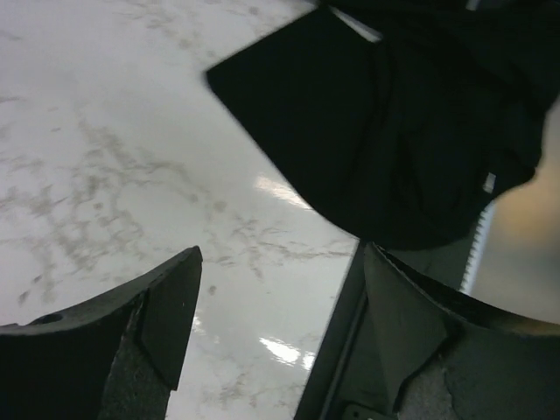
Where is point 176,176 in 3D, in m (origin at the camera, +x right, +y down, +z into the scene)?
(-0.121, -0.039, 0.381)

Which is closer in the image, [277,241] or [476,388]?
[476,388]

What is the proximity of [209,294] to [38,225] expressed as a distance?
188 millimetres

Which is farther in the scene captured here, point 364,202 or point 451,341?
point 364,202

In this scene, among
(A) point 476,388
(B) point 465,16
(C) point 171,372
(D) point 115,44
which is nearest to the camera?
(A) point 476,388

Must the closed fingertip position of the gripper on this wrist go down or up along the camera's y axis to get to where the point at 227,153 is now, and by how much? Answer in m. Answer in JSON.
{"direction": "up", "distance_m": 0.085}

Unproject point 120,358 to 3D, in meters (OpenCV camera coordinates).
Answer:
(-0.037, 0.033, 0.077)

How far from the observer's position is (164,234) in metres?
0.372

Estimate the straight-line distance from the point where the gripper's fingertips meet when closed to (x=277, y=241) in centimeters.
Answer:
24.9

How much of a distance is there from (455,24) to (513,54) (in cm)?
8.0

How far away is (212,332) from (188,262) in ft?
0.890

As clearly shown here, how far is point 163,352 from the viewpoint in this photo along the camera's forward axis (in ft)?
0.336

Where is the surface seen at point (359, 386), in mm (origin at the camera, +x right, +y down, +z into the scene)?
(87, 204, 398)

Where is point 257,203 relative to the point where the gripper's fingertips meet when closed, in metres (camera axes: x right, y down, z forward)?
(-0.030, -0.028, 0.248)

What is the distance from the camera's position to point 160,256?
0.368 m

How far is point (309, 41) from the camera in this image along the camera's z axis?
0.429 m

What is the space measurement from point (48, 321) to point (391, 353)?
0.096m

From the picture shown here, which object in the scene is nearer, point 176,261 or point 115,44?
point 176,261

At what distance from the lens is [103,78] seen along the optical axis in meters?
0.375

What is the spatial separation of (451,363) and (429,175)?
407 mm

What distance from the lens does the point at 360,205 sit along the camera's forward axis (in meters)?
0.419

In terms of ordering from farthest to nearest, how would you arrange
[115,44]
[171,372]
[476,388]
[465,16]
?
[465,16] > [115,44] > [171,372] > [476,388]

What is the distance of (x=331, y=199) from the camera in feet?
1.354

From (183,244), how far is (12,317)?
176 mm

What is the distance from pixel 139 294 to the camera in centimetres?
9.1

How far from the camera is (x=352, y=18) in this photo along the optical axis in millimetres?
446

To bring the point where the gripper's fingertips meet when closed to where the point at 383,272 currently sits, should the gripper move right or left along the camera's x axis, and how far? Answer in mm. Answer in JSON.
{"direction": "right", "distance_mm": 36}
